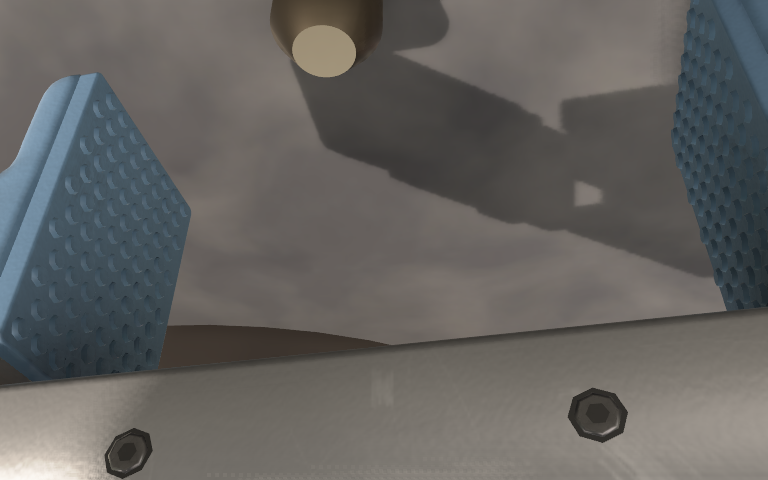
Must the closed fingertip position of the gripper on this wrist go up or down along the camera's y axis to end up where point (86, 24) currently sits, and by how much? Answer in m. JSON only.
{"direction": "up", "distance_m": 0.024}

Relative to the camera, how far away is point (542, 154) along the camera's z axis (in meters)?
0.190

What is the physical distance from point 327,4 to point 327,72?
0.044 feet

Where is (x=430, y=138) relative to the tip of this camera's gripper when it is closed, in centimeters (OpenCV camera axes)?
(0.9, -0.2, 5.7)

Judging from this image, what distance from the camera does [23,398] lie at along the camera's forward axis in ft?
0.247

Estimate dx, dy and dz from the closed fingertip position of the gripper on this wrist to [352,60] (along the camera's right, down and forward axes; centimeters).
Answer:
(-0.9, -1.1, 1.0)

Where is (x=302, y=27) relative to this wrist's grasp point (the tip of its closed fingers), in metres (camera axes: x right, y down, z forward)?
(-0.018, -0.016, 0.005)

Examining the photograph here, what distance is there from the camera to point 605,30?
0.160 m

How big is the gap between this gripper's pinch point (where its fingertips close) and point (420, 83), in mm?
45

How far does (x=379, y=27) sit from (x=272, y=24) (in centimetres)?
2.1

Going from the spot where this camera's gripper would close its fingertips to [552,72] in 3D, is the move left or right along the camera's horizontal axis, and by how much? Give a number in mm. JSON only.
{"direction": "right", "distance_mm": 36}

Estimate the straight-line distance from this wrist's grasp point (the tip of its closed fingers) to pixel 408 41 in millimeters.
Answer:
39

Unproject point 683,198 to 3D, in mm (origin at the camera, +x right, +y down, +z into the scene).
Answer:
(84, -12, 204)

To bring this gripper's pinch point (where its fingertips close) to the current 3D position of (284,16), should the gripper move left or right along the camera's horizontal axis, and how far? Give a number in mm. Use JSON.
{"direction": "left", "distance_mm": 22}

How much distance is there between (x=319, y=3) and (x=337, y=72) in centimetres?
1.4

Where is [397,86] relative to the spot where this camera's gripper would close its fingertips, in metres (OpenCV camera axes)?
(0.000, -0.013, 0.043)

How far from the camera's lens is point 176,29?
160mm

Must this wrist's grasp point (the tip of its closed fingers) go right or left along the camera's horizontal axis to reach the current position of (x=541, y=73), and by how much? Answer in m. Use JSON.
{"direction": "right", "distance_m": 0.034}

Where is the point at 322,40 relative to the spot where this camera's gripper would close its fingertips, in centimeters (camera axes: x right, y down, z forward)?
(-1.4, -1.4, 0.6)

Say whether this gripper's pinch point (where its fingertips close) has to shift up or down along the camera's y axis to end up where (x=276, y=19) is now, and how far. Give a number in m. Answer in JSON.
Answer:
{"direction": "up", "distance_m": 0.019}
